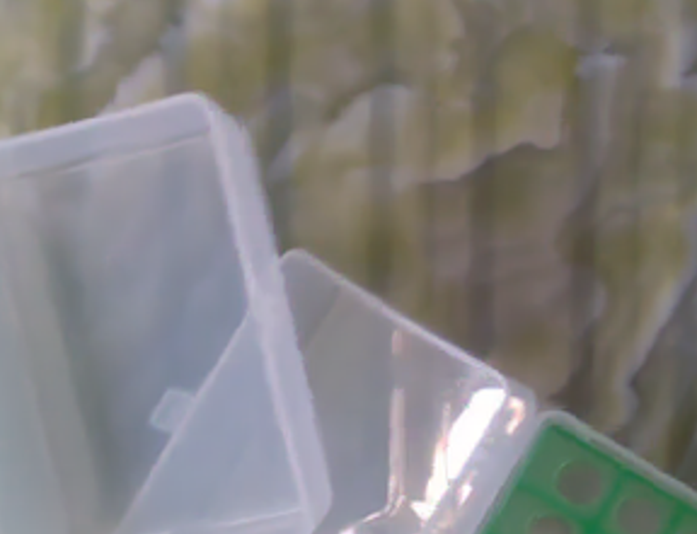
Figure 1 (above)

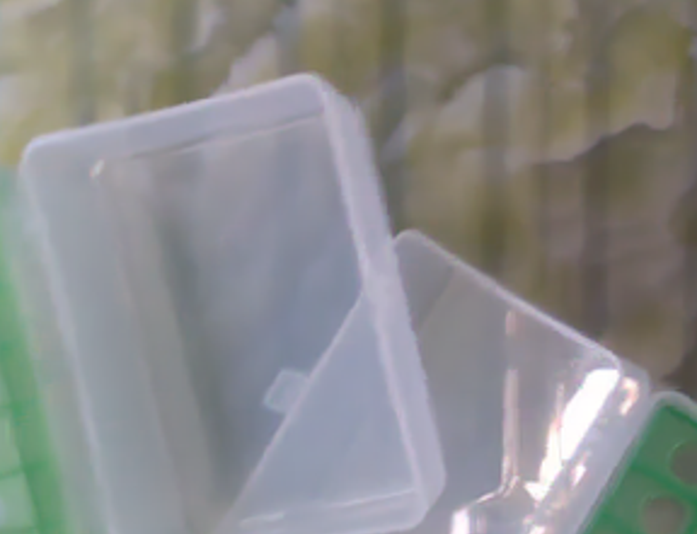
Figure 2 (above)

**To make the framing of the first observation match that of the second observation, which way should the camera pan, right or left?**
left

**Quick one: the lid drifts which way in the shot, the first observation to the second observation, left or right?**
right

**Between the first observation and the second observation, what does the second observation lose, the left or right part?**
right

